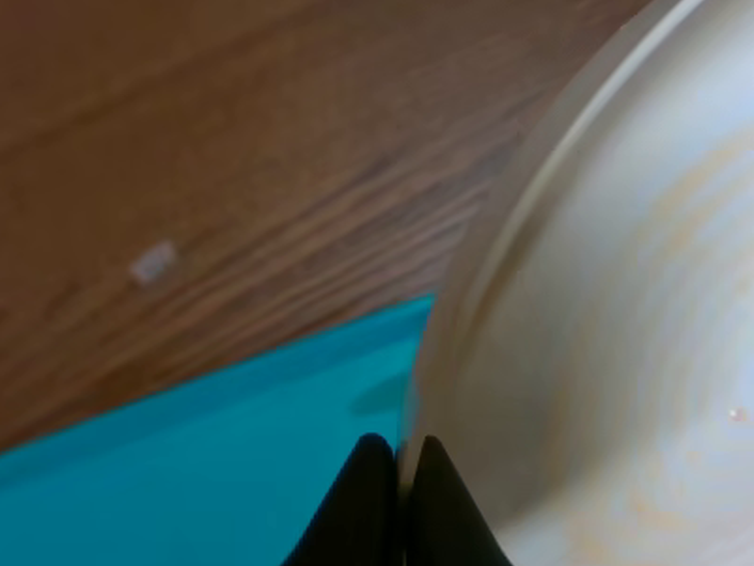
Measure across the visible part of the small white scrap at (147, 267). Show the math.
Physical span: about 2.7 cm
Opposite edges: (134, 279), (173, 246)
Span in the image = sqrt((173 - 134)^2 + (279 - 246)^2) = 51 px
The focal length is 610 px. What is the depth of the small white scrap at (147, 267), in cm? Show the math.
Distance from the camera = focal length * physical span / span in the image = 610 * 2.7 / 51 = 32.3 cm
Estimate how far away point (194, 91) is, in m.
0.33
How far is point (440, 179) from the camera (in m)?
0.30
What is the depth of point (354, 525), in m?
0.07
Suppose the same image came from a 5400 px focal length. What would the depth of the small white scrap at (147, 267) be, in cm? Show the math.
Distance from the camera = focal length * physical span / span in the image = 5400 * 2.7 / 51 = 285.9 cm
